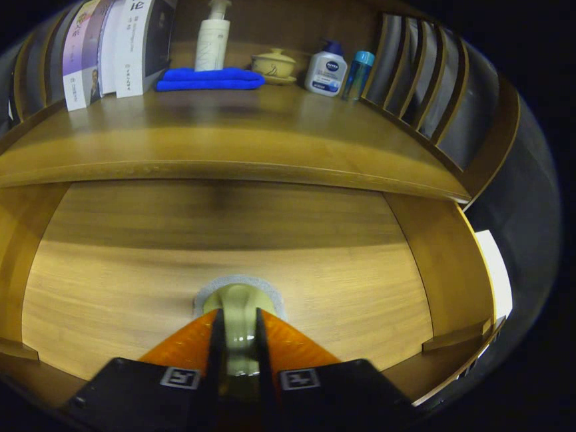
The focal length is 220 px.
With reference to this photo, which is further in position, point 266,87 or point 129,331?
point 266,87

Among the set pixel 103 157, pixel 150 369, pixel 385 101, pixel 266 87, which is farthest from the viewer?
pixel 385 101

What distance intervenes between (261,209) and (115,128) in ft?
0.591

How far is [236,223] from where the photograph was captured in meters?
0.223

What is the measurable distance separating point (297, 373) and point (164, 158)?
144mm

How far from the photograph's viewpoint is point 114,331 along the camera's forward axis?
0.112m

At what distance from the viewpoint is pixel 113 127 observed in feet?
0.412

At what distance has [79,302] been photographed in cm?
11.2

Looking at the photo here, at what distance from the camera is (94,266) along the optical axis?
5.49 inches

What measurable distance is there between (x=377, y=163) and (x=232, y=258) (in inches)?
6.50

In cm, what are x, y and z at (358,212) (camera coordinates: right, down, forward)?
(9.9, -0.7, 29.3)

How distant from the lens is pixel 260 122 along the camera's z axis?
173 millimetres

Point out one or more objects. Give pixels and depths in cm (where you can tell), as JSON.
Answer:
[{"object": "olive-green lidded jar", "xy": [240, 311], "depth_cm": 13.0}, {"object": "folded blue cloth", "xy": [210, 80], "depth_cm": 20.6}, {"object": "wooden cabinet", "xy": [226, 144], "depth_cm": 13.6}, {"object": "white pump bottle", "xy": [213, 39]}, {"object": "open drawer", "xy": [226, 271], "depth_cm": 18.3}]

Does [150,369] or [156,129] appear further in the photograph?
[156,129]

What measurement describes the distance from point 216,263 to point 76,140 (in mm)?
185

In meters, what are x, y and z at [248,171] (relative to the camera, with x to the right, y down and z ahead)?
(-0.023, -0.031, 0.128)

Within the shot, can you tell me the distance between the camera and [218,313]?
123 mm

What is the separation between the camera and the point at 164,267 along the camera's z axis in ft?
0.547
